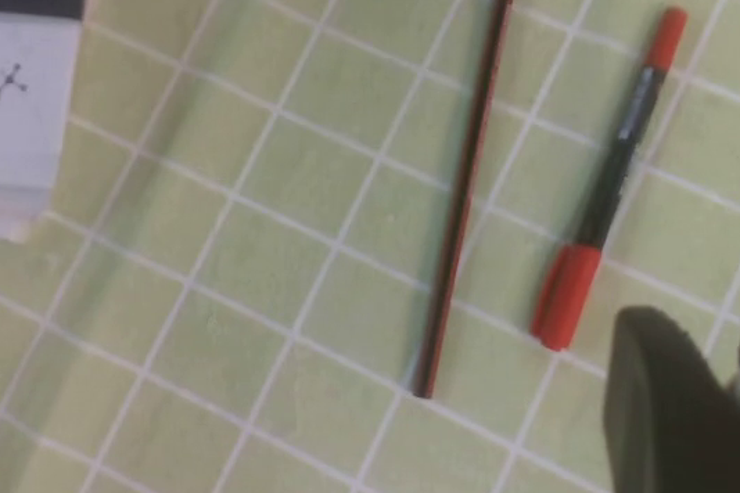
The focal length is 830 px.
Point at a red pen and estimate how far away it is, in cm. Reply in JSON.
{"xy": [610, 177], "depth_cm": 32.3}
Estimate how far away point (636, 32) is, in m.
0.337
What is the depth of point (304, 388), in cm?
33.0
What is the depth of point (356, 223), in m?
0.337
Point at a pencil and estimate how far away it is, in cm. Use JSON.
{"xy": [467, 172], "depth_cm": 33.3}
